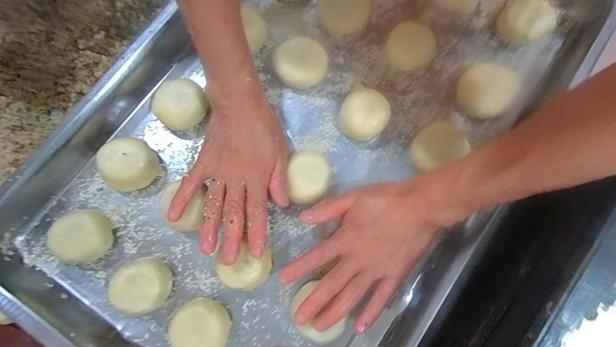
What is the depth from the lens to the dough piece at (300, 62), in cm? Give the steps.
Edges: (272, 61), (329, 61)
Real span parallel to the image plane ≈ 6.3 cm
Span in the image = 329 - 272 = 57 px
Focal length ≈ 320 px
Distance from the camera = focal length * real span / span in the image = 320 * 6.3 / 57 = 35.4 cm
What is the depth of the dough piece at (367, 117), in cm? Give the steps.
Edges: (364, 87), (364, 141)
Real span parallel to the image plane ≈ 5.8 cm
Span in the image = 141 - 87 = 54 px
Distance from the camera = focal length * real span / span in the image = 320 * 5.8 / 54 = 34.4 cm
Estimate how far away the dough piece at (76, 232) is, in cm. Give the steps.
Edges: (46, 237), (114, 237)
Real span parallel to the image plane ≈ 6.5 cm
Span in the image = 114 - 46 = 68 px
Distance from the camera = focal length * real span / span in the image = 320 * 6.5 / 68 = 30.6 cm
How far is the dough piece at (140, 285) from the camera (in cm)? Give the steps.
Edges: (108, 285), (172, 285)
Real span parallel to the image plane ≈ 6.2 cm
Span in the image = 172 - 108 = 64 px
Distance from the camera = focal length * real span / span in the image = 320 * 6.2 / 64 = 31.0 cm
